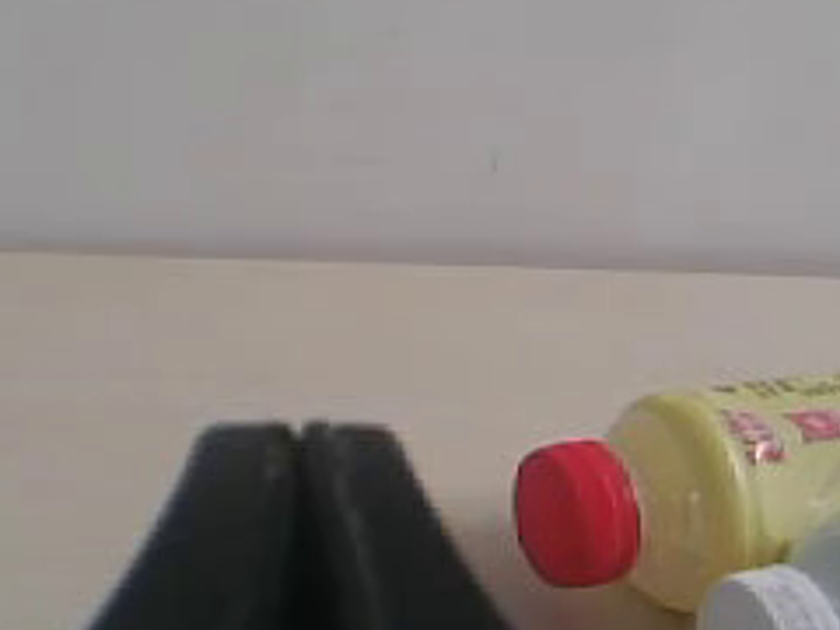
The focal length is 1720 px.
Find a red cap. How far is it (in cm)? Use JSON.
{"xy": [575, 512], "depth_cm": 49.1}
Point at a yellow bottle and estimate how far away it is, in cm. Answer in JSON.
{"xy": [708, 477], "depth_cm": 48.9}
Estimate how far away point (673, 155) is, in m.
0.75
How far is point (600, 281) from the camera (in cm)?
73.2
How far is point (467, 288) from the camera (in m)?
0.71
